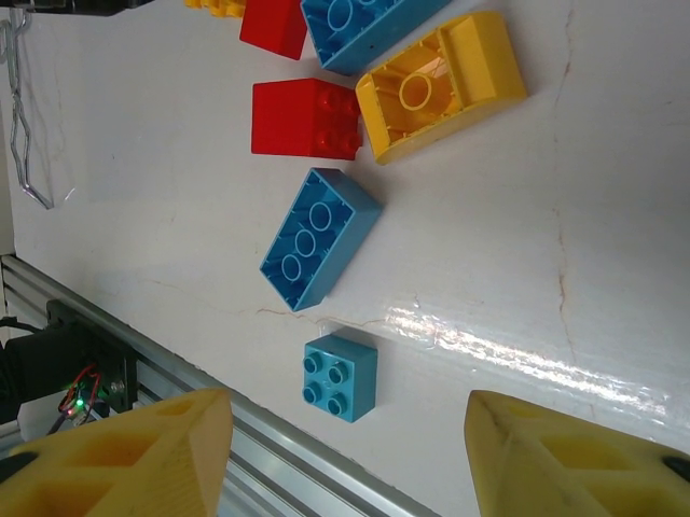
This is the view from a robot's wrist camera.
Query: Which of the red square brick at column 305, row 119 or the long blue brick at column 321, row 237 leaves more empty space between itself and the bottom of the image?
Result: The red square brick
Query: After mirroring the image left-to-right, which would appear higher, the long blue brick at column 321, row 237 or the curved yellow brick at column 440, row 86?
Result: The curved yellow brick
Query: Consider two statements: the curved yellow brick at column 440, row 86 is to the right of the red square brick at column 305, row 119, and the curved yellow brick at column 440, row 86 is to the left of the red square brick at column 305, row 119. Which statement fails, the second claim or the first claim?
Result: The second claim
